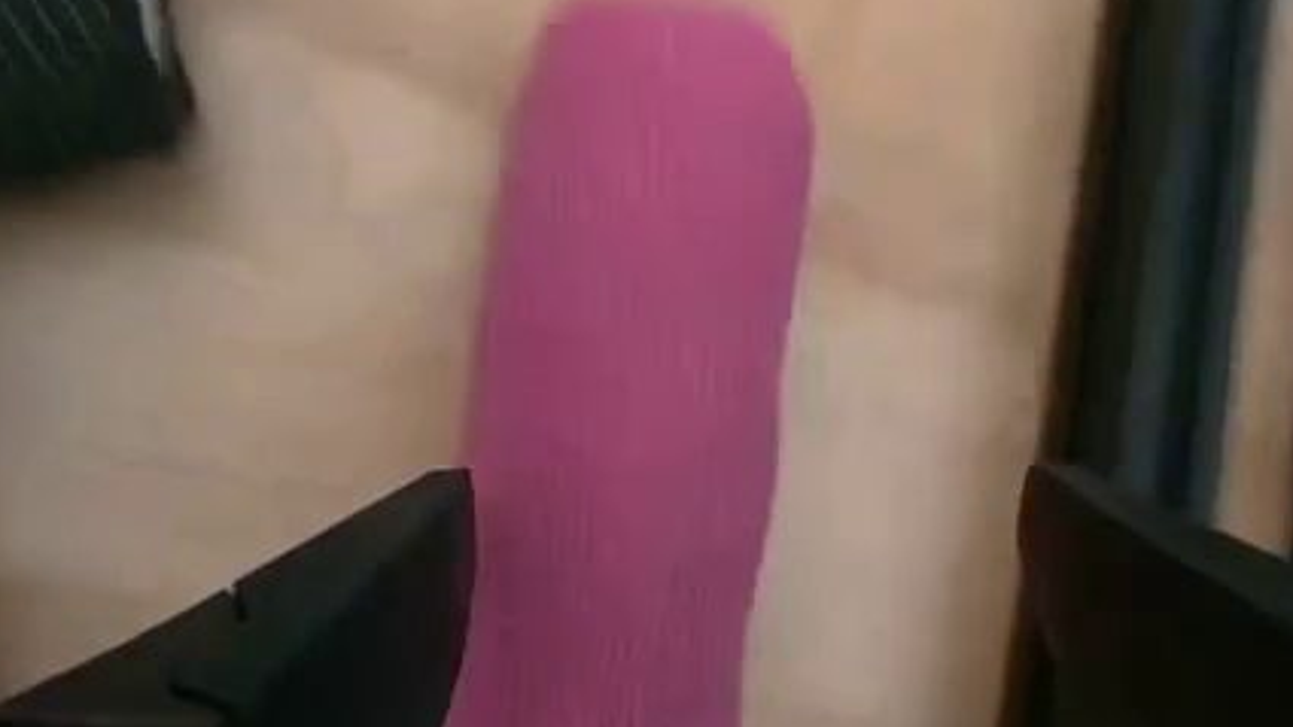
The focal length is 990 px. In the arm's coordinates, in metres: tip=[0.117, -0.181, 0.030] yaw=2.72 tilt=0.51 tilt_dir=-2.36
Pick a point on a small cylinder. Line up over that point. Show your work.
Small cylinder: pixel (631, 406)
Going straight down, the gripper lands at: (704, 498)
Gap right in the image ≈ -0.011 m
Gap up in the image ≈ 0.012 m
Image right, in the arm's axes = (cos(yaw), sin(yaw)) = (cos(2.72), sin(2.72)) = (-0.912, 0.409)
Image up, in the arm's axes = (-sin(yaw), cos(yaw)) = (-0.409, -0.912)
Move = gap right × image right + gap up × image up = -0.011 × (-0.912, 0.409) + 0.012 × (-0.409, -0.912) = (0.005, -0.015) m
New position = tip + move = (0.117, -0.181) + (0.005, -0.015) = (0.122, -0.196) m
Distance to move = √(0.005² + (-0.015)²) = 0.016 m
Lined up before moving (within 0.02 m)? 0.016 < 0.02, so yes
